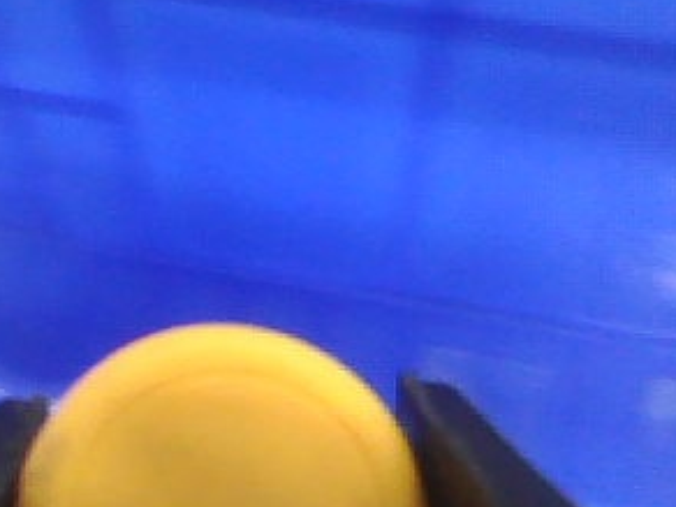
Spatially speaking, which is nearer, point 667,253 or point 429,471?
point 429,471

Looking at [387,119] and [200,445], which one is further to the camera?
[387,119]

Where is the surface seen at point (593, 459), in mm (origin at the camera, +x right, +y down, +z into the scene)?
(59, 48, 279)

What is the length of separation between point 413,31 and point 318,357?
90 mm

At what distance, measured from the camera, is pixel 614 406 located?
0.284 meters

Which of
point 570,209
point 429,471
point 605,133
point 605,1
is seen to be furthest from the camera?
point 570,209

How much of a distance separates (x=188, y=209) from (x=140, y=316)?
40 mm

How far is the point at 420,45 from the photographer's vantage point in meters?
0.192

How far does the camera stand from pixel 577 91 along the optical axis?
0.645 ft

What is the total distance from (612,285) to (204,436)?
6.70 inches

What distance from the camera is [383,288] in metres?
0.288

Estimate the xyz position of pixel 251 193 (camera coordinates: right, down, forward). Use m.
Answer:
(-0.019, -0.013, 0.254)

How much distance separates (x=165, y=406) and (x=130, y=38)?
113 mm

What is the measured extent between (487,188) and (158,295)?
0.102m

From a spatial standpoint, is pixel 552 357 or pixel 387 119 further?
pixel 552 357

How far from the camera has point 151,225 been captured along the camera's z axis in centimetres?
27.9

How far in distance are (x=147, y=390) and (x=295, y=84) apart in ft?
0.364

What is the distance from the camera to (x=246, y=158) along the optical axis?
0.788 ft

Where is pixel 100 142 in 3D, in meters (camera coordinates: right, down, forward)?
(-0.052, -0.024, 0.246)

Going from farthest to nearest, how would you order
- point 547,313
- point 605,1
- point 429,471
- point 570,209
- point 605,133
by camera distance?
1. point 547,313
2. point 570,209
3. point 605,133
4. point 605,1
5. point 429,471

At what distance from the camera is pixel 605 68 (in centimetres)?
18.9

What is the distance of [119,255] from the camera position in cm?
29.9

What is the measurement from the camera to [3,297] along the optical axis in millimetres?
294
